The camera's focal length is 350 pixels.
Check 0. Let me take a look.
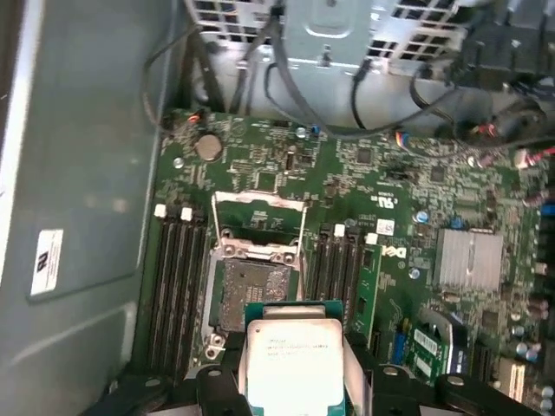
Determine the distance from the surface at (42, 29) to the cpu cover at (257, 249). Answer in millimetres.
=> 180 mm
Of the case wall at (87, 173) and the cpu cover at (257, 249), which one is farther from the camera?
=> the cpu cover
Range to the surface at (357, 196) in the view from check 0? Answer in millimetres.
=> 270 mm
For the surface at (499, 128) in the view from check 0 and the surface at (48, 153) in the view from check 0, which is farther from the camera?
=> the surface at (499, 128) in the view from check 0
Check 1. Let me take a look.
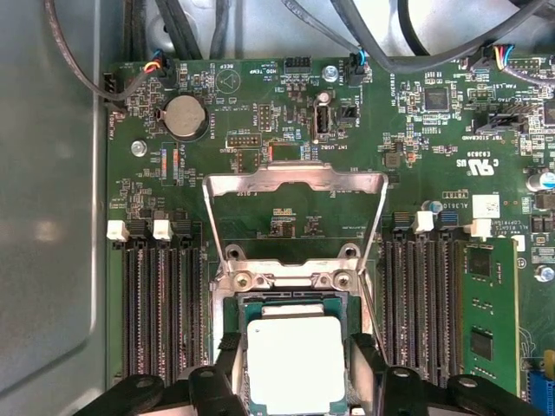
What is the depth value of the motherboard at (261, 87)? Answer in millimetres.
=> 169 mm
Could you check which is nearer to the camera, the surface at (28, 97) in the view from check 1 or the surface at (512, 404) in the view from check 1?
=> the surface at (512, 404) in the view from check 1
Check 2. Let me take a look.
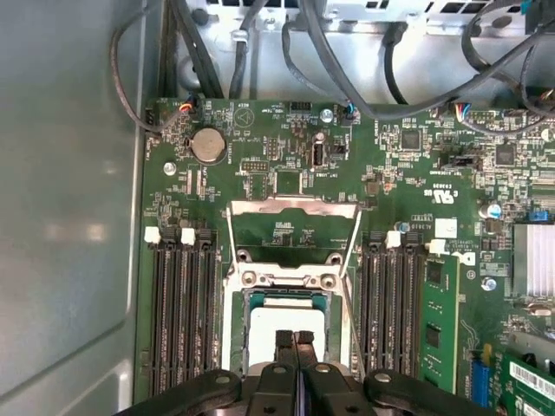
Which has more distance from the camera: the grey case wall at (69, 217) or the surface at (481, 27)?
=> the surface at (481, 27)
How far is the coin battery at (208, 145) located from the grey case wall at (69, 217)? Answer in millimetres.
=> 88 mm
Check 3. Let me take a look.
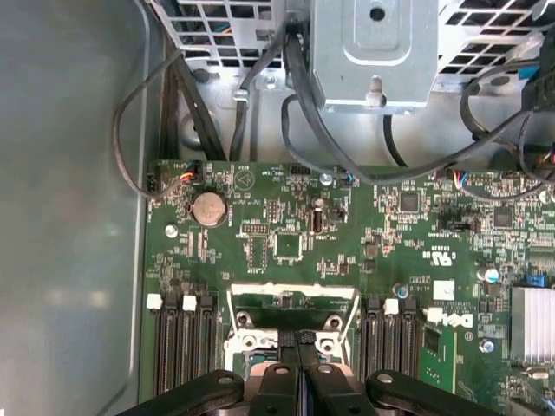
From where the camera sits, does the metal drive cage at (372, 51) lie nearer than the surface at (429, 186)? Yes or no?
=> yes
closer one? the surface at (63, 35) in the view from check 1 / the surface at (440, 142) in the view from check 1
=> the surface at (63, 35) in the view from check 1
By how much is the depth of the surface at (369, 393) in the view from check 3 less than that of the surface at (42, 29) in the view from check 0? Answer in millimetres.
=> 28 mm
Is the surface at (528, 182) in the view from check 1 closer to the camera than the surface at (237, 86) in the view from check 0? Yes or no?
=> yes
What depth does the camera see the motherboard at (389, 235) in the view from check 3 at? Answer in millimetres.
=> 211 mm
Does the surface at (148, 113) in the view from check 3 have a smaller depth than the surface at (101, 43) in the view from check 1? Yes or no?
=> no
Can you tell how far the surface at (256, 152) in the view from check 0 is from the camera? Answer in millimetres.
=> 274 mm
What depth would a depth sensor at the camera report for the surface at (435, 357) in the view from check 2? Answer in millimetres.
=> 184 mm
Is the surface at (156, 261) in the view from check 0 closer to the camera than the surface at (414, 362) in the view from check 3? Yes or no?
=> no
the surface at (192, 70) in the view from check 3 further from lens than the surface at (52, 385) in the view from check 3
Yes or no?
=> yes
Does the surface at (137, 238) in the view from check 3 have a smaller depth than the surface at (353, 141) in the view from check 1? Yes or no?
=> no
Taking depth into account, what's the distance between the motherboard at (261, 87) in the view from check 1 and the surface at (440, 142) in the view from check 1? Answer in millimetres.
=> 92 mm
